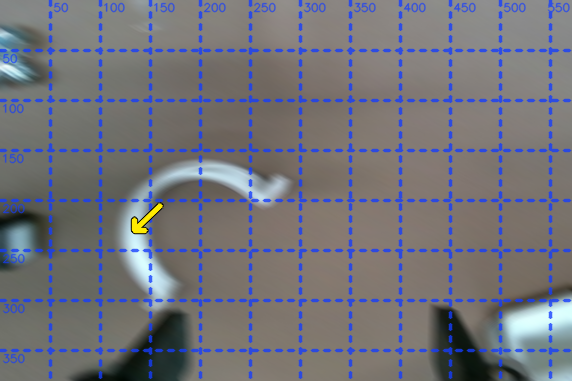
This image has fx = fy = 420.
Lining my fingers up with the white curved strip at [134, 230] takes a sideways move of 0.195 metres to the left.
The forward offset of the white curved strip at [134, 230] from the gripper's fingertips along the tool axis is 0.250 metres.
